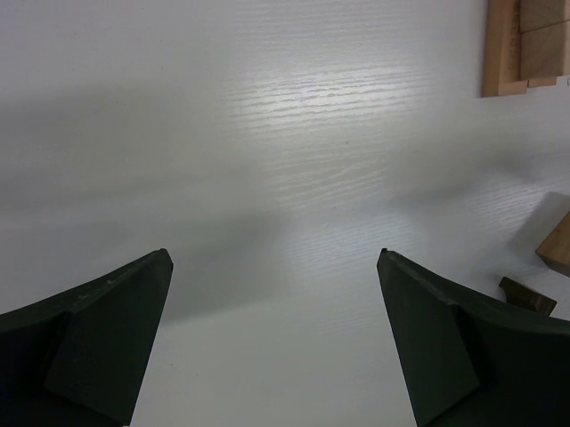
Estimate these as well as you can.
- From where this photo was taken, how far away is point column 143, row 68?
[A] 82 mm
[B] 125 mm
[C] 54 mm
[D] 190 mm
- D
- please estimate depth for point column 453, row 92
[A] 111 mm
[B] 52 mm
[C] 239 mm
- C
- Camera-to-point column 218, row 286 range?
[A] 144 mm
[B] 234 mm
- B
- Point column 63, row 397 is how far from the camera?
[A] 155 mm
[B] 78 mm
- B
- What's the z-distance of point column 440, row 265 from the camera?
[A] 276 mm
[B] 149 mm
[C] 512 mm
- A
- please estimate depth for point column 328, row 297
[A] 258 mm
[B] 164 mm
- A
